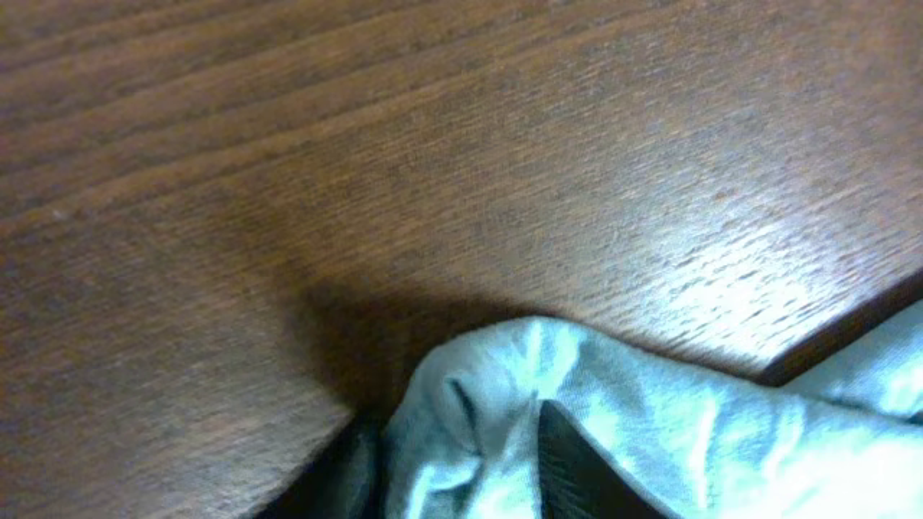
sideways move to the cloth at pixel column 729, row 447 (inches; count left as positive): -2.3
